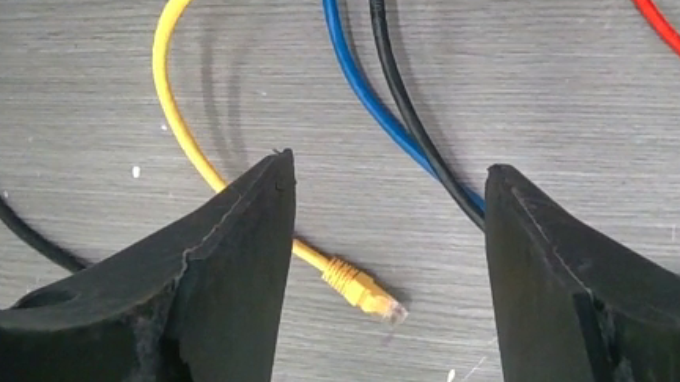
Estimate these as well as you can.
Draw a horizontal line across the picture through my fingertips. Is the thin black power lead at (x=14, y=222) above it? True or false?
False
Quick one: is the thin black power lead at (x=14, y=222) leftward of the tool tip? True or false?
True
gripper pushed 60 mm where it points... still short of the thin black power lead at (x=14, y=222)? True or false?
True
